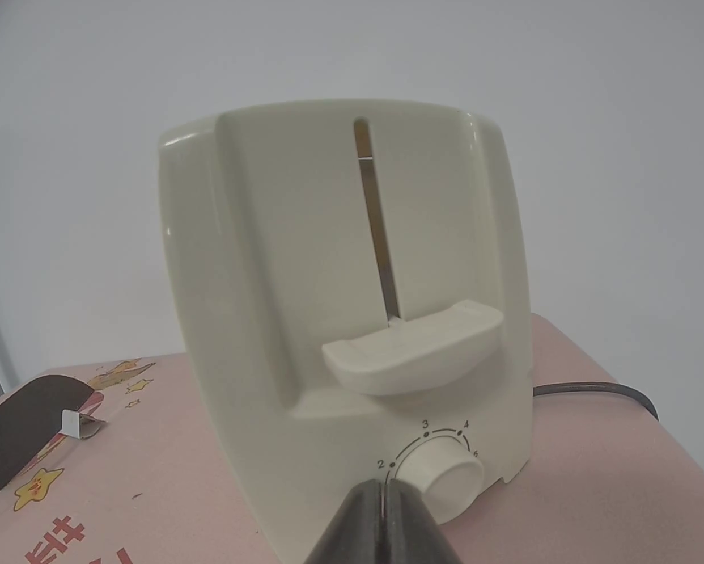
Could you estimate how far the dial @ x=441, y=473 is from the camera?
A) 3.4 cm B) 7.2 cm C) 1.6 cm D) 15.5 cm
B
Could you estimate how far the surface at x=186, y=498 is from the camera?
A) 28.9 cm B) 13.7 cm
B
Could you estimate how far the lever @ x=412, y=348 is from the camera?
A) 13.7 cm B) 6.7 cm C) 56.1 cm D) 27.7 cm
B
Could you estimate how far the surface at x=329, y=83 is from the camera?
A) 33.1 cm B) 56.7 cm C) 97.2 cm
A
